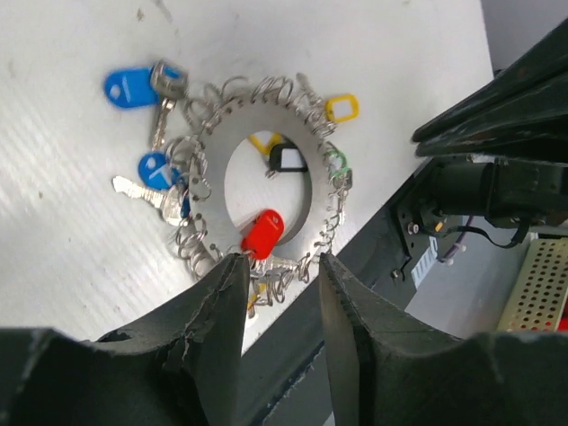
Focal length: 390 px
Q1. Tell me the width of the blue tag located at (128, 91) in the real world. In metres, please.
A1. ~0.027 m

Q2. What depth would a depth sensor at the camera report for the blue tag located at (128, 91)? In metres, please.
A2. ~0.229 m

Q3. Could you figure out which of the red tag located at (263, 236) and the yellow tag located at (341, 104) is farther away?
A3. The yellow tag

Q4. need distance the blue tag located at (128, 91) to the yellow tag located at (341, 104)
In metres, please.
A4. ~0.191 m

